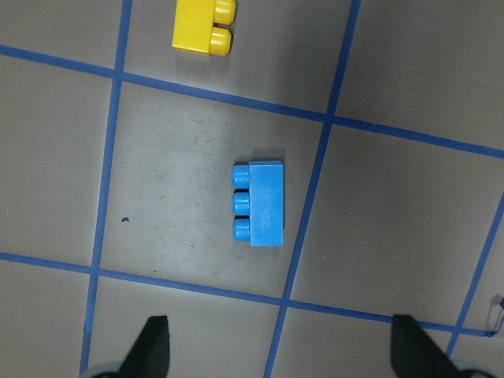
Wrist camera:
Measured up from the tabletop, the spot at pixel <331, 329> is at 0.0cm.
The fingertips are 28.3cm off the tabletop.
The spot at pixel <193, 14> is 3.0cm above the tabletop.
